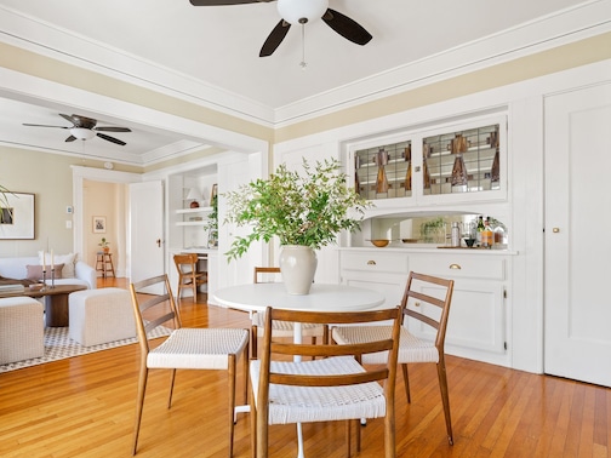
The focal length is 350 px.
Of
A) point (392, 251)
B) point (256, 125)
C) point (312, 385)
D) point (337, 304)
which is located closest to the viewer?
point (312, 385)

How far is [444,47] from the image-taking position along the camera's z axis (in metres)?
3.16

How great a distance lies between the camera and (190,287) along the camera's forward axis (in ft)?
19.7

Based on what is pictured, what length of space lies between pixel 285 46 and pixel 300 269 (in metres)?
2.09

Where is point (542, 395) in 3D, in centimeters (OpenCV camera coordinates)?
(156, 111, 243)

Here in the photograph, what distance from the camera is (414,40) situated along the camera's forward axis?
302 centimetres

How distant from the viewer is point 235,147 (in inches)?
161

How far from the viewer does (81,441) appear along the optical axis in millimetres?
1712

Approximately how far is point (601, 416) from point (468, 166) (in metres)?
2.02

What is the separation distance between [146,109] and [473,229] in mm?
3316

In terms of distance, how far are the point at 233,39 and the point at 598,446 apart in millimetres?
3513

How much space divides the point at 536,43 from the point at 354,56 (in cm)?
138

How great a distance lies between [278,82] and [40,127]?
362 cm

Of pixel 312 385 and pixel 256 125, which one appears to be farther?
pixel 256 125

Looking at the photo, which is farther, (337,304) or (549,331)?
(549,331)

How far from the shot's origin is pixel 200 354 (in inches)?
66.9

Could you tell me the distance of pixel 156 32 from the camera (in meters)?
2.74

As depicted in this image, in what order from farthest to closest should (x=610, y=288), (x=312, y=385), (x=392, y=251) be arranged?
(x=392, y=251) > (x=610, y=288) > (x=312, y=385)

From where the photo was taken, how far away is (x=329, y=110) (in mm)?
4078

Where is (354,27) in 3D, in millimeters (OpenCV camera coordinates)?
(315, -1333, 2395)

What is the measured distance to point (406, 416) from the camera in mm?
2089

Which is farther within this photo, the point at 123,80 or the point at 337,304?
the point at 123,80

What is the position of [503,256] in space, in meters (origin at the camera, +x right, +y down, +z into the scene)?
(1.59, 0.22, 2.97)
